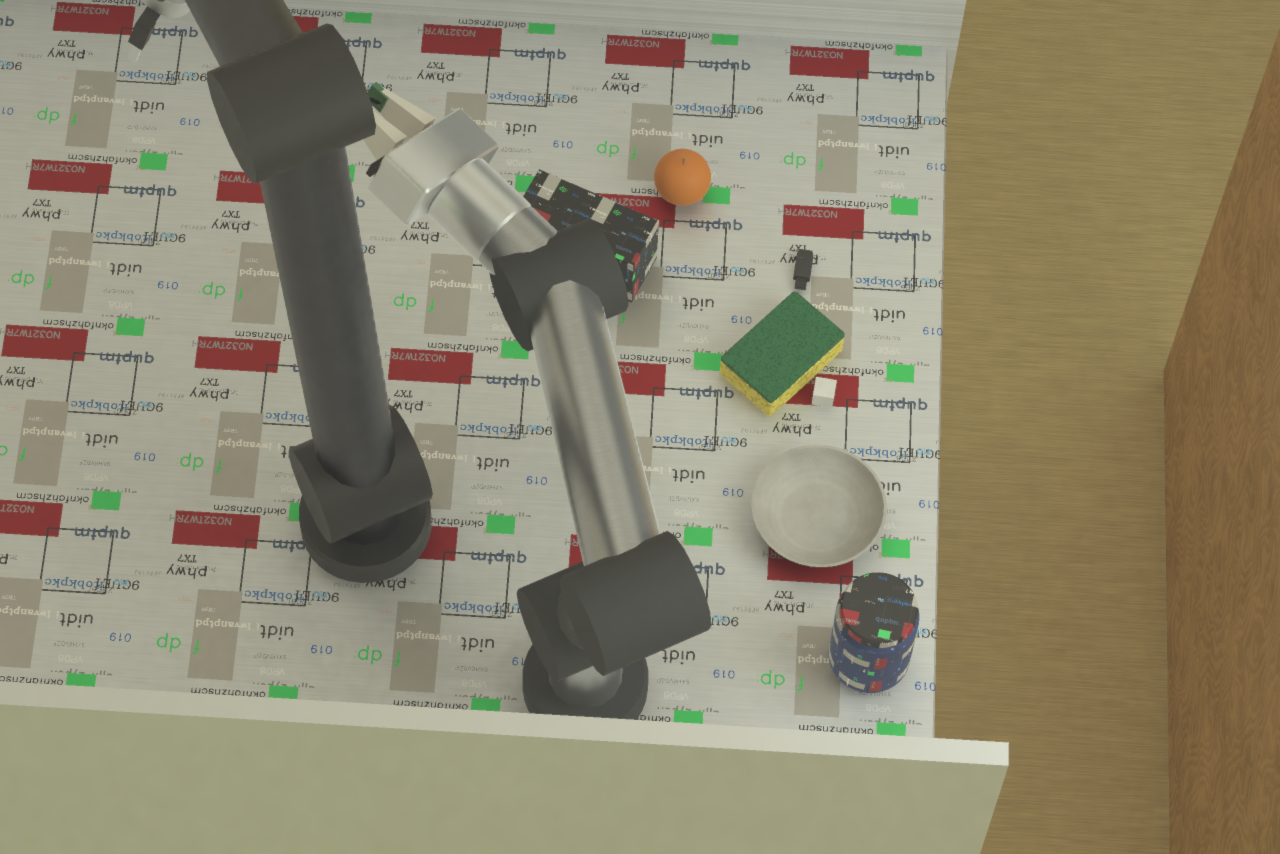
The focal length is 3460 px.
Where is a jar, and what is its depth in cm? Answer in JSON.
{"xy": [873, 632], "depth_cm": 332.0}
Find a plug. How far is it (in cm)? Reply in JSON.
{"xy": [803, 268], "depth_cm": 363.0}
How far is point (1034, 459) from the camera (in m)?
4.385
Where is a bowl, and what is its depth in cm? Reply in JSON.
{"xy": [819, 505], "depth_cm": 351.3}
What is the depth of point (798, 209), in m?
3.673
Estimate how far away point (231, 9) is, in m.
2.979
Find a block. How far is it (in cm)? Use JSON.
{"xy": [824, 392], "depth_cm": 355.2}
